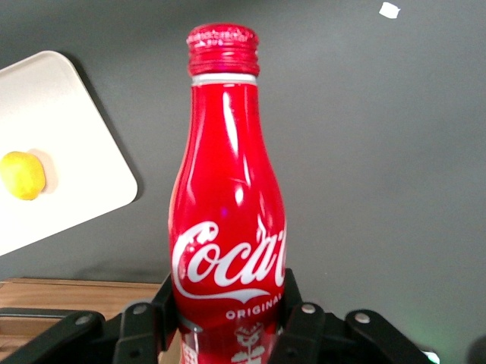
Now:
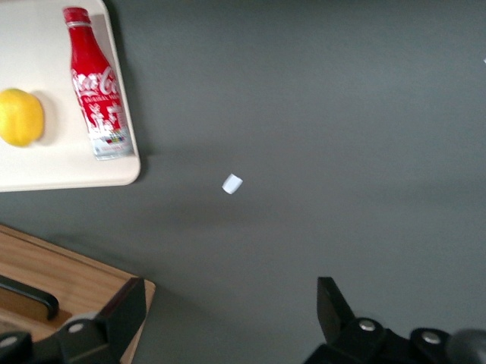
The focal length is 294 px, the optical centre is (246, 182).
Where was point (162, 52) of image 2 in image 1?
[127, 84]
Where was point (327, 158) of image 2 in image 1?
[288, 126]
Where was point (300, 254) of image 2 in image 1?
[294, 215]
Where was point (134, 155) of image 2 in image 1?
[130, 175]
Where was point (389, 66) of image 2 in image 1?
[310, 38]
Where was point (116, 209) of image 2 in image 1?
[128, 229]
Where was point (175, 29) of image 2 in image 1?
[132, 62]
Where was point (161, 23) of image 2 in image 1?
[119, 61]
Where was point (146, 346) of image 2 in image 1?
hidden
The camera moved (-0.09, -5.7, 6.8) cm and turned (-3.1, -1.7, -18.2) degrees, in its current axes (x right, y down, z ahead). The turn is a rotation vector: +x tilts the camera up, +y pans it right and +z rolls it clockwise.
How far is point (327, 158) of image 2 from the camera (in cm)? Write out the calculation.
In image 1: (288, 126)
Lens distortion: small
Without the rotation = (288, 126) rotated by (3.1, 1.7, 18.2) degrees = (315, 127)
Shift in y = 127 − 158 = -31 px
Pixels from centre = 127 − 182 = -55 px
Depth = (focal length × move down − pixels from centre × move ahead) / shift = (294 × (-5.7) − (-55) × 6.8) / (-31) = (-1675.8 − (-374)) / (-31) = -1301.8 / (-31) = 42.0 cm
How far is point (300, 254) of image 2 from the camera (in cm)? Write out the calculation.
In image 1: (294, 215)
Lens distortion: small
Without the rotation = (294, 215) rotated by (3.1, 1.7, 18.2) degrees = (292, 214)
Shift in y = 214 − 254 = -40 px
Pixels from centre = 214 − 182 = 32 px
Depth = (focal length × move down − pixels from centre × move ahead) / shift = (294 × (-5.7) − 32 × 6.8) / (-40) = (-1675.8 − 217.6) / (-40) = -1893.4 / (-40) = 47.3 cm
